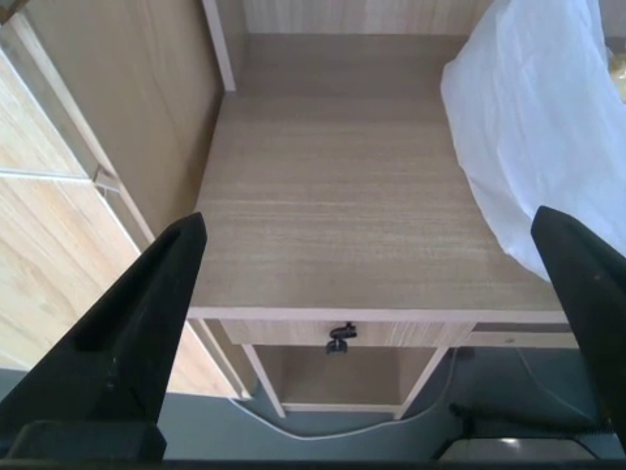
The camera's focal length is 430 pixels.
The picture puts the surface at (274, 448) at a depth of 98.8 cm.
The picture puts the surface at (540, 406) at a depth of 102.6 cm.
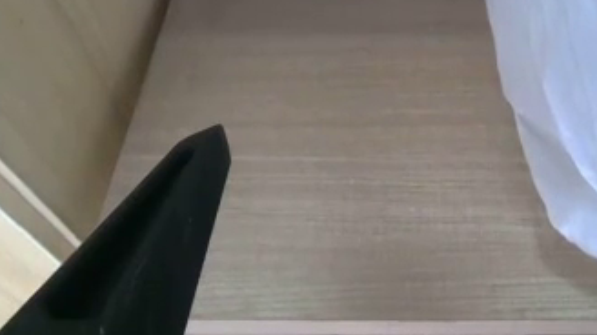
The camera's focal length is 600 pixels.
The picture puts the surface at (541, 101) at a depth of 41.0 cm.
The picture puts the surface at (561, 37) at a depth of 37.3 cm.
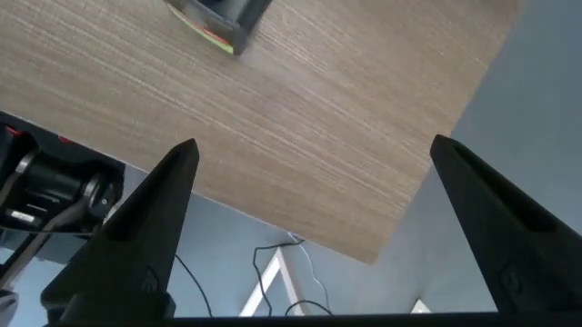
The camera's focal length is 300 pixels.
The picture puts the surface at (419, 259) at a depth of 127.2 cm.
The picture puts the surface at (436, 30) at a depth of 27.7 cm.
